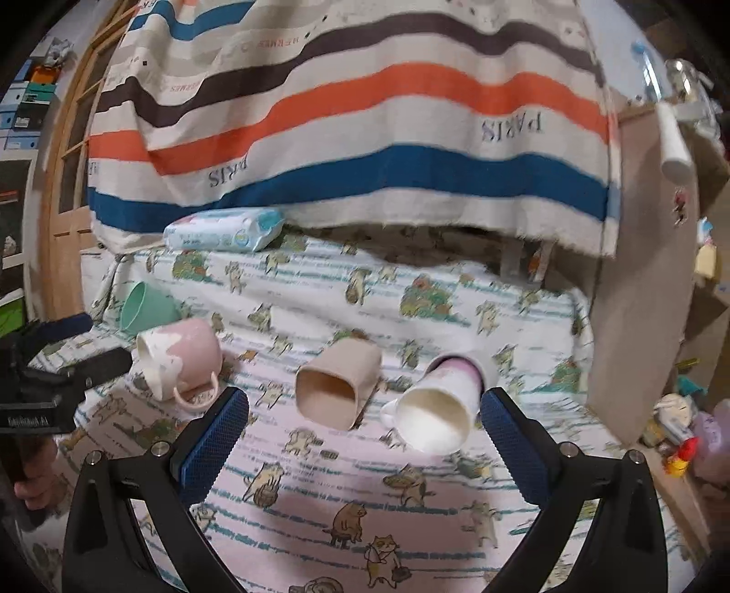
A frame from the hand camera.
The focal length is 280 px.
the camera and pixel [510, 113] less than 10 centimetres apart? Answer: no
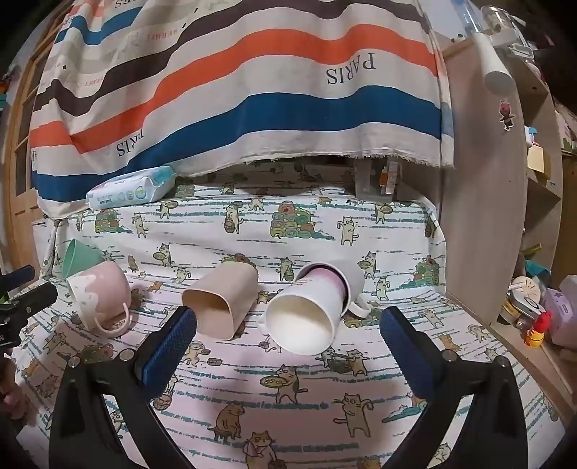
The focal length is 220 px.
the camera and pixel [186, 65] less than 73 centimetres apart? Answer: yes
